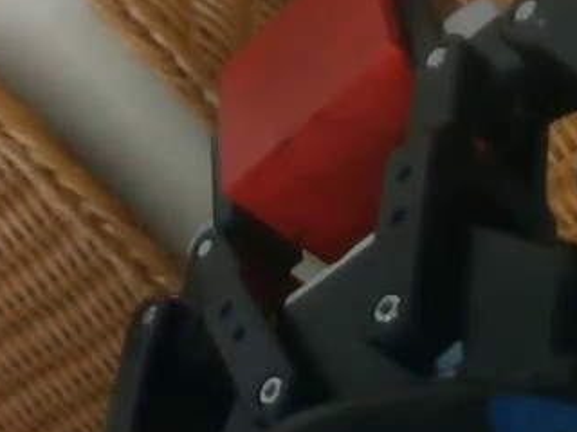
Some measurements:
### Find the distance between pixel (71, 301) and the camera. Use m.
0.429

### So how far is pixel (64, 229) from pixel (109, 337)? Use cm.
5.4

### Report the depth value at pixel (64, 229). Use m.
0.411

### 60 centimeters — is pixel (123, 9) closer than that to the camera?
yep

